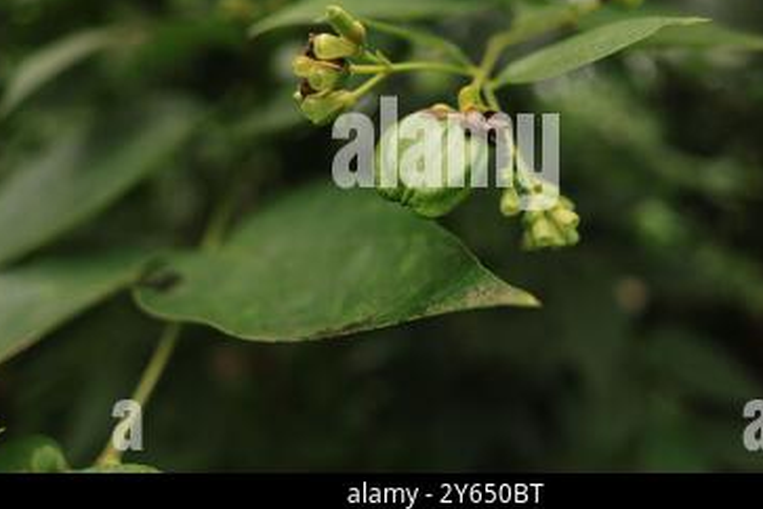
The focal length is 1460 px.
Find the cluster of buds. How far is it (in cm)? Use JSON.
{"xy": [328, 68], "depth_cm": 22.2}
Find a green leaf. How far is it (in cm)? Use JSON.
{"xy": [328, 270], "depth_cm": 24.4}
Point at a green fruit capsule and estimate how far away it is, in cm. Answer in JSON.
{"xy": [429, 160], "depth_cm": 21.1}
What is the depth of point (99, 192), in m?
0.30
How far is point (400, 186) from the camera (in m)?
0.21
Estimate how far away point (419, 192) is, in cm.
21.1
